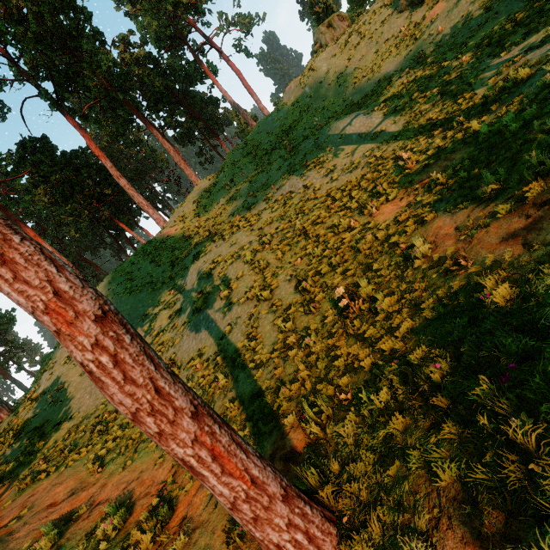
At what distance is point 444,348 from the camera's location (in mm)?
3852

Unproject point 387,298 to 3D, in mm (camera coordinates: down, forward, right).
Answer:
(485, 5641, 2300)

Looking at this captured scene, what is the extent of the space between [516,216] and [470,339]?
95.5 inches

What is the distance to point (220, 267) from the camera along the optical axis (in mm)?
13273

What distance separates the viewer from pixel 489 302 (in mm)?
3535

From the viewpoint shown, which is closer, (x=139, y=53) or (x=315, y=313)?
(x=315, y=313)

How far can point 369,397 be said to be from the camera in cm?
433

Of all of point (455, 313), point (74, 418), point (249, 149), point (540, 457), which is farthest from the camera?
point (249, 149)

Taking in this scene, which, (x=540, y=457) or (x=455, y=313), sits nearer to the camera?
(x=540, y=457)

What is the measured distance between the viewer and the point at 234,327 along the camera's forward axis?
31.9ft

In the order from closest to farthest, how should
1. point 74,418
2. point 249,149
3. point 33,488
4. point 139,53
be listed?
point 33,488
point 74,418
point 249,149
point 139,53

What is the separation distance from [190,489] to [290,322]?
169 inches

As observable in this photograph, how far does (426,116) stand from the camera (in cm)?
1255

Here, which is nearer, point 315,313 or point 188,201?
point 315,313

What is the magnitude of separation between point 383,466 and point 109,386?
3.24m

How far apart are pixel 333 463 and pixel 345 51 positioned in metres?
31.0

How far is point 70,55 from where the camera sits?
3005cm

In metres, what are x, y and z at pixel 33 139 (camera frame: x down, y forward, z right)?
(-17.90, 36.38, -31.88)

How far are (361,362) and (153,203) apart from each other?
61.3 meters

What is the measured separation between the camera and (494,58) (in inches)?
468

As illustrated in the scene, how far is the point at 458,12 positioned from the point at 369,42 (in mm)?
8129

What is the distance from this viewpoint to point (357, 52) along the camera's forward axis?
2312 centimetres

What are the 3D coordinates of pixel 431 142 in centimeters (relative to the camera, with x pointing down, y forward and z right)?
(-507, 1050, 599)
